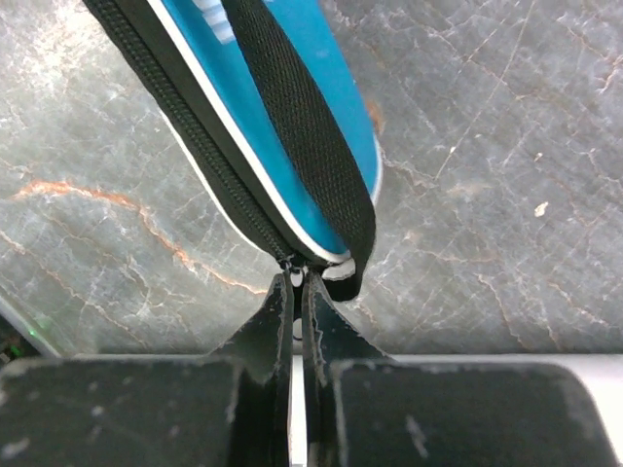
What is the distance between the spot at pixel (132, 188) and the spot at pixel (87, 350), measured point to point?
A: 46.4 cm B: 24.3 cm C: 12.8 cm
C

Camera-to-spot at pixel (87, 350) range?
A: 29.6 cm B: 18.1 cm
A

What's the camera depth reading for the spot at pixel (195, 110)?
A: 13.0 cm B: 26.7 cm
A

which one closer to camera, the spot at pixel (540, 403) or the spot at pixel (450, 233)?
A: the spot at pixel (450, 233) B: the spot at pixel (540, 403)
B

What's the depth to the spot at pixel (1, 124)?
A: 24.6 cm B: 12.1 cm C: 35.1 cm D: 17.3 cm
A

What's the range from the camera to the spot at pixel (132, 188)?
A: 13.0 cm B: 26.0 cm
B

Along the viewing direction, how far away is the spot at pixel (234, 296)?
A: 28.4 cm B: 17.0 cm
A

